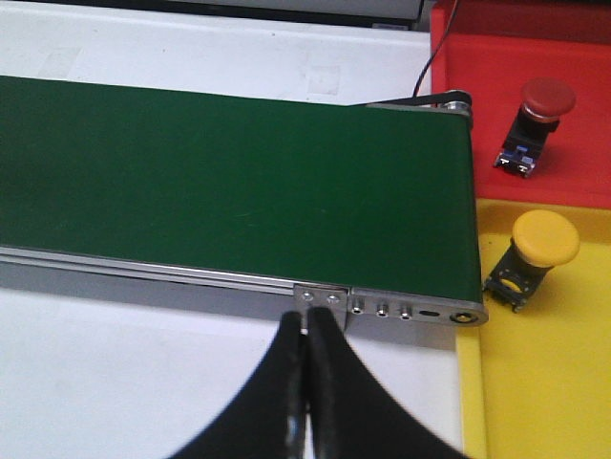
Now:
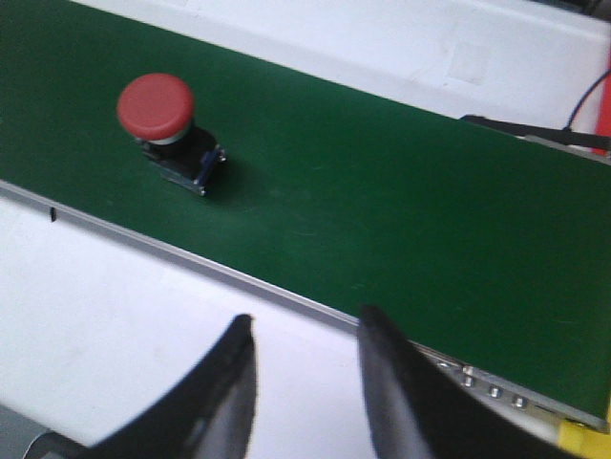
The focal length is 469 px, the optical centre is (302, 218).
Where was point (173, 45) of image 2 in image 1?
[44, 91]
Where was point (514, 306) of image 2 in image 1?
[382, 230]
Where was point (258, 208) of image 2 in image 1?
[136, 202]
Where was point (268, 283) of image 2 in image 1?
[153, 263]
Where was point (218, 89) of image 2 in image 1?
[89, 116]
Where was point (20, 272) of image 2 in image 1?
out of view
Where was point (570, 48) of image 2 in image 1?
[404, 55]
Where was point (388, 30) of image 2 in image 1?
[251, 68]
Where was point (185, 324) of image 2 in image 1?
[87, 350]
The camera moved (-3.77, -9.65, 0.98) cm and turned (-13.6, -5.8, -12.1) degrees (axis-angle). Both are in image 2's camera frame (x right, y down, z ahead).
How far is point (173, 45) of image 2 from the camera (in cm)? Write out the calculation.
Match in image 1: (44, 91)
Lens distortion: small
Corrected for the turn = (44, 91) rotated by (13.6, 5.8, 12.1) degrees = (124, -81)
Shift in y = -81 - 45 = -126 px
Pixels from centre = -81 - 218 = -299 px
Depth = (focal length · move down - pixels from centre · move ahead) / shift = (469 · (-9.65) - (-299) · 0.98) / (-126) = (-4525.85 - (-293.02)) / (-126) = -4232.83 / (-126) = 33.6 cm
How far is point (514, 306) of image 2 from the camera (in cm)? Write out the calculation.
Match in image 1: (382, 230)
Lens distortion: small
Corrected for the turn = (382, 230) rotated by (13.6, 5.8, 12.1) degrees = (441, 140)
Shift in y = 140 - 306 = -166 px
Pixels from centre = 140 - 218 = -78 px
Depth = (focal length · move down - pixels from centre · move ahead) / shift = (469 · (-9.65) - (-78) · 0.98) / (-166) = (-4525.85 - (-76.44)) / (-166) = -4449.41 / (-166) = 26.8 cm
